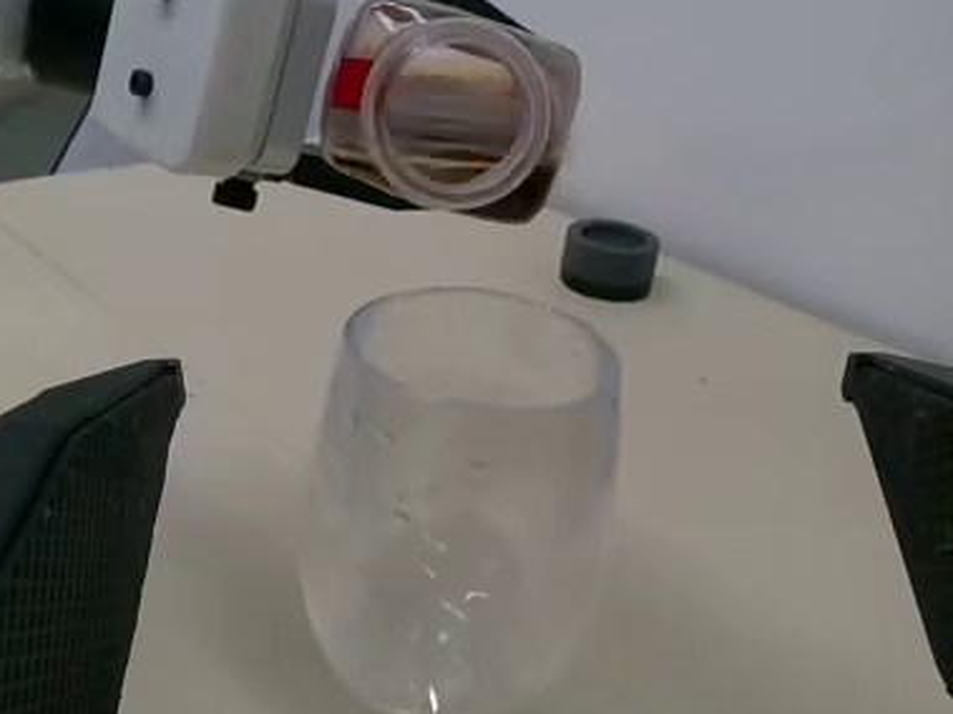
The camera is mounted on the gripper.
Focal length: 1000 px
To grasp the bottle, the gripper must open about 4.9 centimeters.
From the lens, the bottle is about 19.9 centimeters away.
